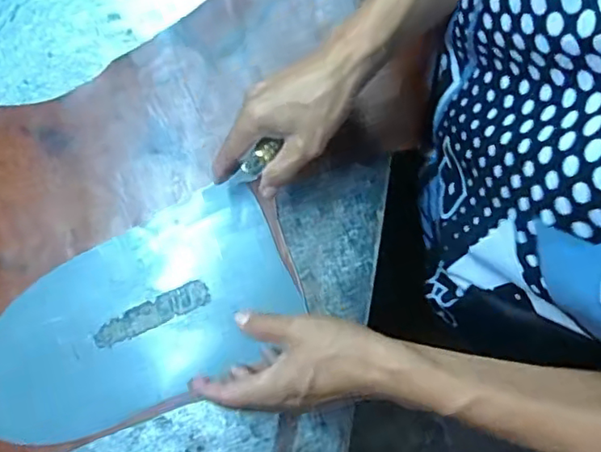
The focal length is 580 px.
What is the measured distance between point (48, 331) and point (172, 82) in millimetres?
263

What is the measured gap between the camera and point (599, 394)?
34.8cm

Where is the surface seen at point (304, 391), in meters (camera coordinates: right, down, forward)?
(0.003, 0.113, 0.394)

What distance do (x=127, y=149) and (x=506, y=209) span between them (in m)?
0.361

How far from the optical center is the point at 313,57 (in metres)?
0.444

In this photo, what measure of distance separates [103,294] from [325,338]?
0.231 metres

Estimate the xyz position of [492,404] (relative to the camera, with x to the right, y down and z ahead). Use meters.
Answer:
(0.116, 0.108, 0.357)

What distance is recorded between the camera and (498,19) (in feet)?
1.094

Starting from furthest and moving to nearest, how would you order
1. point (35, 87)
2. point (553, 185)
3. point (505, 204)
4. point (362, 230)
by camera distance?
point (35, 87) > point (362, 230) > point (505, 204) > point (553, 185)

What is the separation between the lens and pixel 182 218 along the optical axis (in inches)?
20.92

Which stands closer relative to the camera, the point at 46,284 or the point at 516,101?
the point at 516,101

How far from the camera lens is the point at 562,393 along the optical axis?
354mm

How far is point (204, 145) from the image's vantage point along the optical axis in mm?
547

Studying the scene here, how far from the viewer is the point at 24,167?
0.555 meters

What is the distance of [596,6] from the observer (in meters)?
0.258

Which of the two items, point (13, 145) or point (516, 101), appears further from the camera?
point (13, 145)

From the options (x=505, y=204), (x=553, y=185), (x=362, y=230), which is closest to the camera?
(x=553, y=185)

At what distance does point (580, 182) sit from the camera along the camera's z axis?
0.277 metres

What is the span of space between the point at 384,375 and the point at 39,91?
44.3 cm

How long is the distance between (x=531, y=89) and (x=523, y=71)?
12 mm

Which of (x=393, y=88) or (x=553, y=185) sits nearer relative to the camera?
(x=553, y=185)

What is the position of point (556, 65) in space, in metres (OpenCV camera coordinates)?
(0.133, -0.084, 0.304)

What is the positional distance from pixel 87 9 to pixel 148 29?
7.2 centimetres
